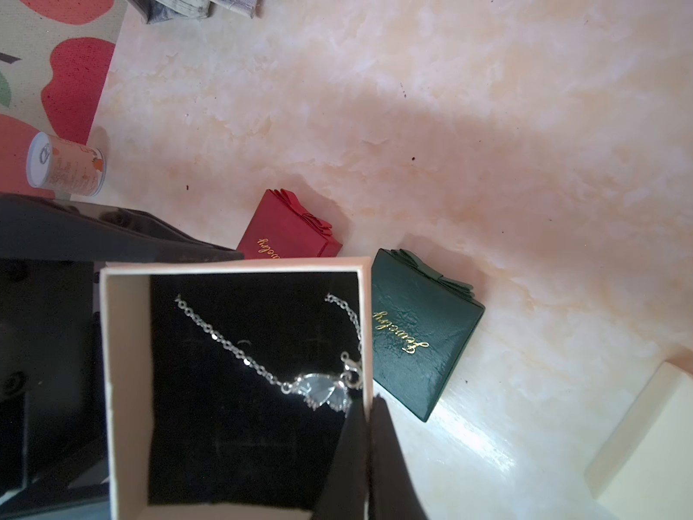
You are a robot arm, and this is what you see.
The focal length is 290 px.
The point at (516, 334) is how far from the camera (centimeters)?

20.4 cm

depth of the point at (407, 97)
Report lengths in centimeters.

25.0 cm

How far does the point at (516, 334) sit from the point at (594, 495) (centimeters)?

10.0 cm

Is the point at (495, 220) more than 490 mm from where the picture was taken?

no

